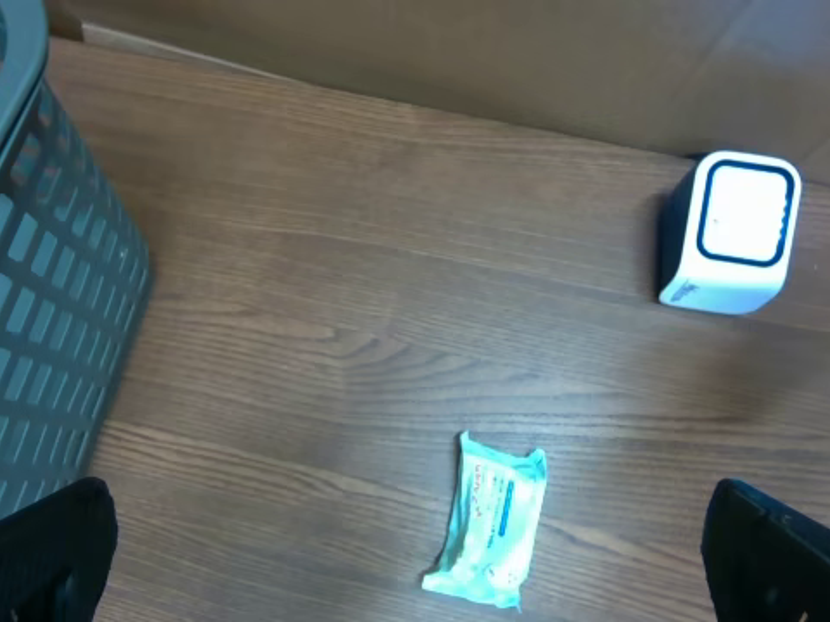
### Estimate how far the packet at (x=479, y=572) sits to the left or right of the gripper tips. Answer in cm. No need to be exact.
6 centimeters right

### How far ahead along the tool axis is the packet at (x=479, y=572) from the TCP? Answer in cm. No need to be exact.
23 centimeters

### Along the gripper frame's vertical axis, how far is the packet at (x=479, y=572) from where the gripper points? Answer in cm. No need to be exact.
30 centimeters down

